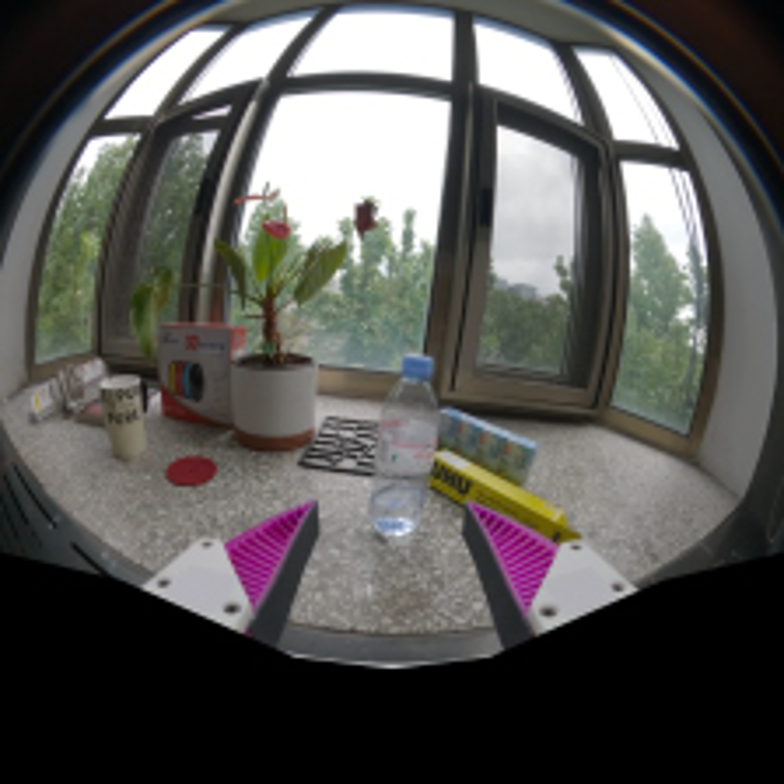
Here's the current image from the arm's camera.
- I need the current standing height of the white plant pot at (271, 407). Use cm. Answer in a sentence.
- It's 14.7 centimetres tall.
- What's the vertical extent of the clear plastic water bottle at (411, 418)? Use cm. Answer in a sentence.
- It's 20.6 centimetres tall.
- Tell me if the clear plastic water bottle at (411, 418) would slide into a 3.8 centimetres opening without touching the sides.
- no
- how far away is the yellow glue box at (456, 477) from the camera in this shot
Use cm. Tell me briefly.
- Approximately 42.9 centimetres.
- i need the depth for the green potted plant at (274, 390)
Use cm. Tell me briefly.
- 48.3 centimetres or so.
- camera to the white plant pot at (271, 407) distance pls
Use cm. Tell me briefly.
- Depth: 48.9 centimetres.
